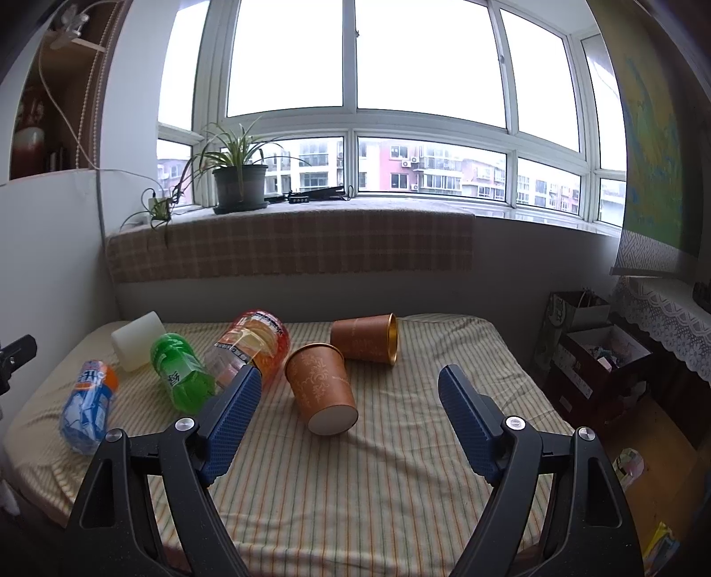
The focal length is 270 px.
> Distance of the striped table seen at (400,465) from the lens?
8 inches
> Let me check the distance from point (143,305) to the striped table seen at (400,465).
27 inches
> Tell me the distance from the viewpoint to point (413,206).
23 inches
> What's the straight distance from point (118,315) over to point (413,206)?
33 inches
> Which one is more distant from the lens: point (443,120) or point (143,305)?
point (443,120)
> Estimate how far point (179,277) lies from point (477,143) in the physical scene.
56 inches
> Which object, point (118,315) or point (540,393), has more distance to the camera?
point (118,315)
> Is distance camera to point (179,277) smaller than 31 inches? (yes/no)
yes
